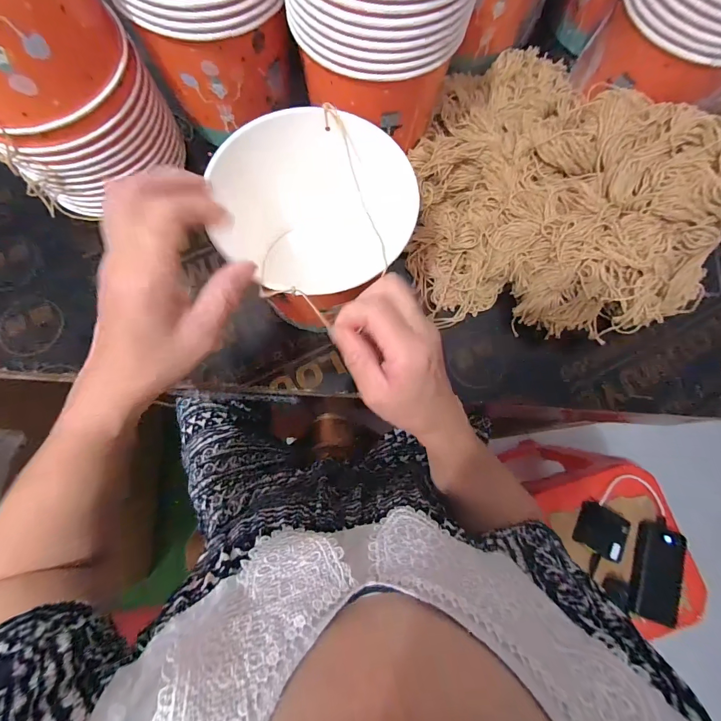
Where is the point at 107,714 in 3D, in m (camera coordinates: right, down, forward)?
(-0.119, 0.167, 0.168)

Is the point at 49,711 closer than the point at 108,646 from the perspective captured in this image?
Yes

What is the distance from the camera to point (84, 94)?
304mm

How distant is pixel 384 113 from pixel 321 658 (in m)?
0.436

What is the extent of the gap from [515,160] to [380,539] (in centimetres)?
40.5

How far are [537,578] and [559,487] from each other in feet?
2.160

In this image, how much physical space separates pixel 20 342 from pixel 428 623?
466 mm

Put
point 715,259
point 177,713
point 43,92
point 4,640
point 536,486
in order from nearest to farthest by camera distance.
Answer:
1. point 177,713
2. point 4,640
3. point 43,92
4. point 715,259
5. point 536,486

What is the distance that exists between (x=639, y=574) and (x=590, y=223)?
65.4cm

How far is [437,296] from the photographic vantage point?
39.8cm

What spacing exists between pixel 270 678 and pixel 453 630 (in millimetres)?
104

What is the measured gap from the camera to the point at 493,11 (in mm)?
412

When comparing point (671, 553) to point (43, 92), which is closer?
point (43, 92)

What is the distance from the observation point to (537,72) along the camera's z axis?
45.2 centimetres

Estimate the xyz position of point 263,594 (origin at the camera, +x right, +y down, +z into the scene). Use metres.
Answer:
(-0.062, 0.148, 0.226)

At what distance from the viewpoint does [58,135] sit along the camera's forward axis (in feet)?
1.052

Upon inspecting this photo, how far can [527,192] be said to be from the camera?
0.368 meters

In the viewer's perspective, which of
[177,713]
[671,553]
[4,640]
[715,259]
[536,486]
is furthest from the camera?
[536,486]

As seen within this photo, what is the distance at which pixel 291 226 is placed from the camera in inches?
16.00

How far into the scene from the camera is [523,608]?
23.2 cm

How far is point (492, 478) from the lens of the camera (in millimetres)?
348

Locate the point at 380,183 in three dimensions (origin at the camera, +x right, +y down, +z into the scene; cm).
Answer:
(1.6, -14.2, 28.6)
